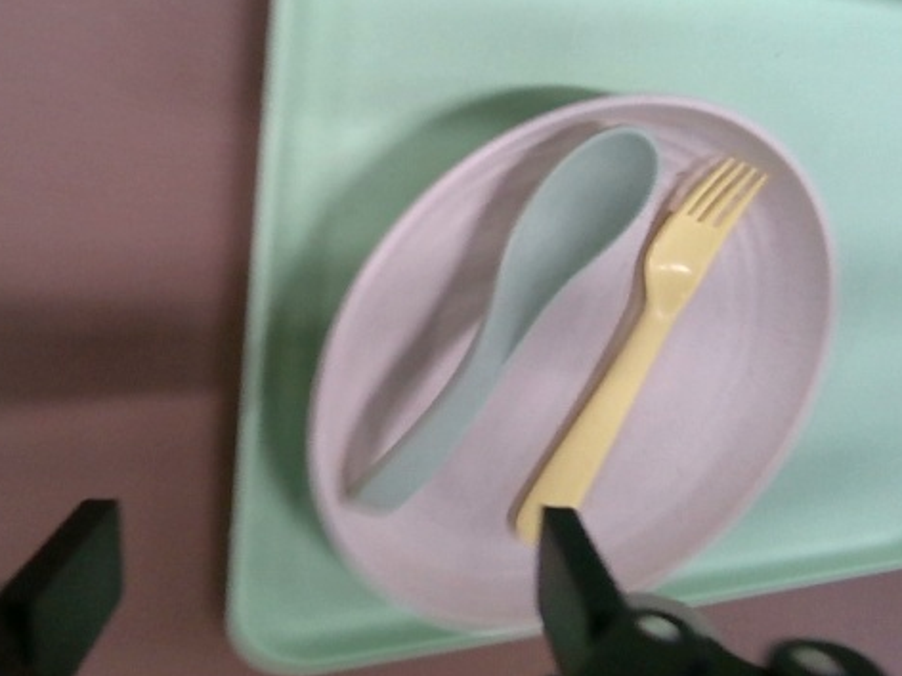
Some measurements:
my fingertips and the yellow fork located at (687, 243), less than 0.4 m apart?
yes
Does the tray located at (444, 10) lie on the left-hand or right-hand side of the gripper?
right
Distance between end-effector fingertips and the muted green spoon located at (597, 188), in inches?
5.0
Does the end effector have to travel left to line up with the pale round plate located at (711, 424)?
no
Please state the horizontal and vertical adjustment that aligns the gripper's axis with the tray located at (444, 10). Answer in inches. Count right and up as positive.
[1.2, 5.2]
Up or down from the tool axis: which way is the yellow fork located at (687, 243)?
up
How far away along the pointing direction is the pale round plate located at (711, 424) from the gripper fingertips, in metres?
0.124
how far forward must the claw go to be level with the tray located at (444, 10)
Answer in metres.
0.056
